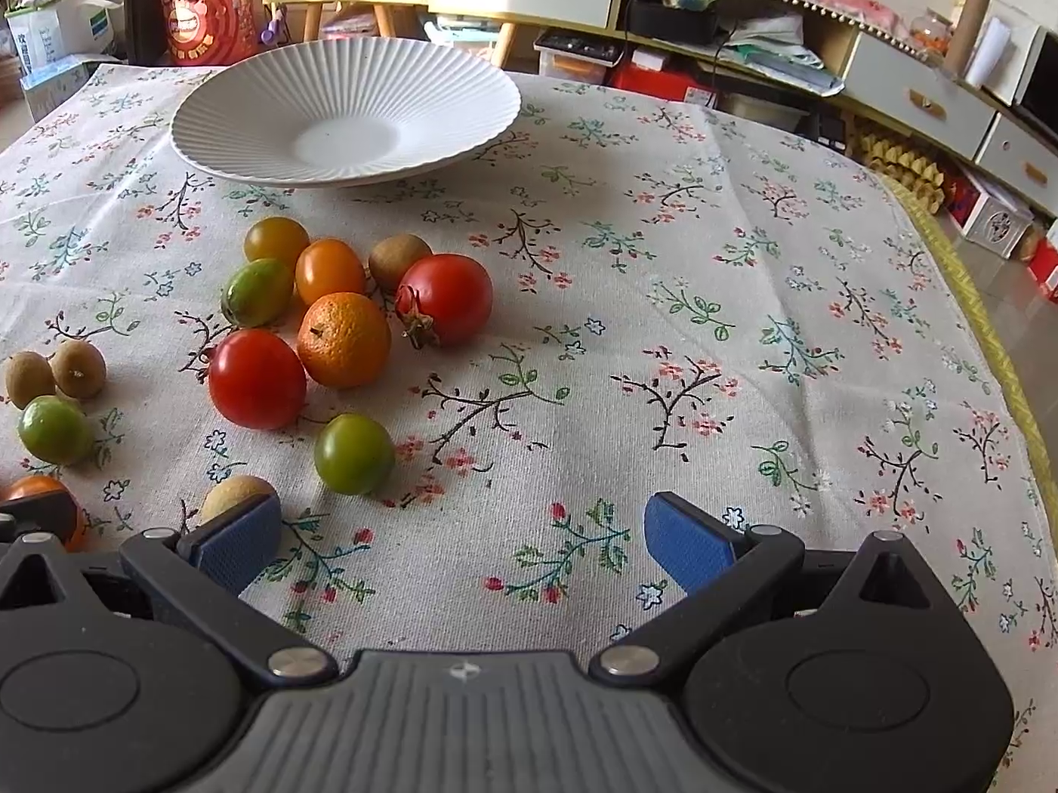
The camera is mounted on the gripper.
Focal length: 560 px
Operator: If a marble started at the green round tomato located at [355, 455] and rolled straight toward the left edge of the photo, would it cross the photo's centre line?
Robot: No
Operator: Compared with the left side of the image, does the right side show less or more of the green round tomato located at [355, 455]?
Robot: Less
